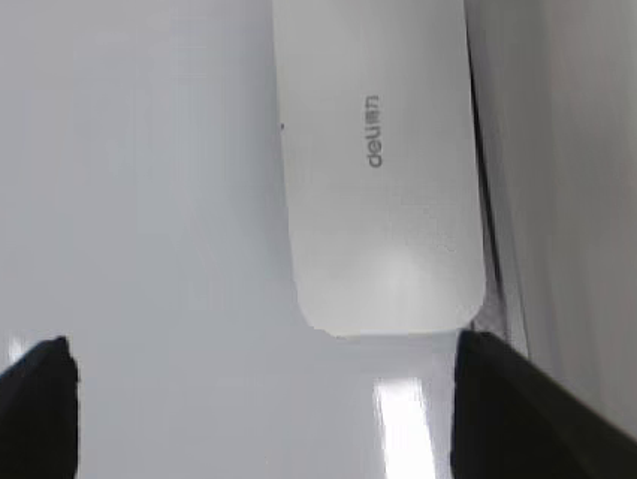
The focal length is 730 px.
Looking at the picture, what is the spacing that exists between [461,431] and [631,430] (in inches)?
6.98

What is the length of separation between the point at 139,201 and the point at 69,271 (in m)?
0.043

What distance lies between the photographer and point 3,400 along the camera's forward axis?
0.093 meters

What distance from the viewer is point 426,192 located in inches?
9.58

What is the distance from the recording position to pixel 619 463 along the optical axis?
8.3 centimetres

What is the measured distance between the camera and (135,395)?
29.3cm

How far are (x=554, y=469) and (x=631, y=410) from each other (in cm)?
20.1

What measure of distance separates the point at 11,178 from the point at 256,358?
0.129 m

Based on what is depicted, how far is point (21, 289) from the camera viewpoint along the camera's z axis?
30.2 centimetres

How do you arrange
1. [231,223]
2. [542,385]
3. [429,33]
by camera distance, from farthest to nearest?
[231,223] → [429,33] → [542,385]

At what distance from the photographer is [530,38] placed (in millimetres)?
269

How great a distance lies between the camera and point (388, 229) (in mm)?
247

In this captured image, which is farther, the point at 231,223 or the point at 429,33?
the point at 231,223

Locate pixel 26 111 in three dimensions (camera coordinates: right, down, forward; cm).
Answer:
(-12.3, -5.4, 30.1)

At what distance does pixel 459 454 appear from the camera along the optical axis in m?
0.117

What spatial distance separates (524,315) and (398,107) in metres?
0.088

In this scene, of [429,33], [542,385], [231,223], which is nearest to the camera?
[542,385]

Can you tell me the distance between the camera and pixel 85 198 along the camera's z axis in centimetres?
29.7

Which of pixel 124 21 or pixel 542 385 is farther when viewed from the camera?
pixel 124 21

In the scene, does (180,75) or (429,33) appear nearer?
(429,33)

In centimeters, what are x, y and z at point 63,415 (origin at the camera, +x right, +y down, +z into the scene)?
(-3.9, 2.7, 11.0)

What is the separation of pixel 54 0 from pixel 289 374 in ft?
0.594

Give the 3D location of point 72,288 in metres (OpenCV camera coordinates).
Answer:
(-0.102, 0.020, 0.298)
